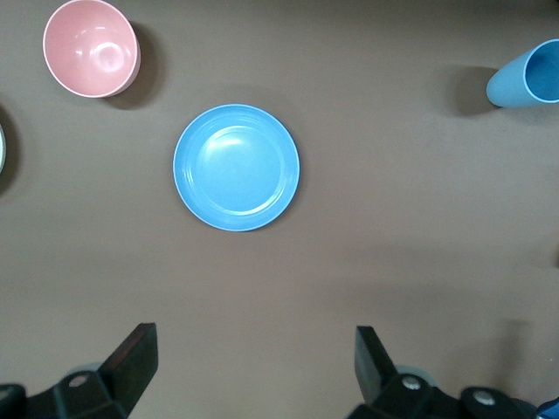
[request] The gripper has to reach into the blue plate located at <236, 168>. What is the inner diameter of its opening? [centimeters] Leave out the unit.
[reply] 19
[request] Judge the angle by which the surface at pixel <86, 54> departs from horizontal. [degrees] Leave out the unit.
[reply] 22
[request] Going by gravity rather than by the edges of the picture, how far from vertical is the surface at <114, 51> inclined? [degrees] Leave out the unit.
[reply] 84
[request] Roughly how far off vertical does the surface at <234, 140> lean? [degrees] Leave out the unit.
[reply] 89
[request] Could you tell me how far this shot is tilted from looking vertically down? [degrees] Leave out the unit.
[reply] 8
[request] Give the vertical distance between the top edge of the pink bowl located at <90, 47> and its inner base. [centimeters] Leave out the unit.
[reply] 4
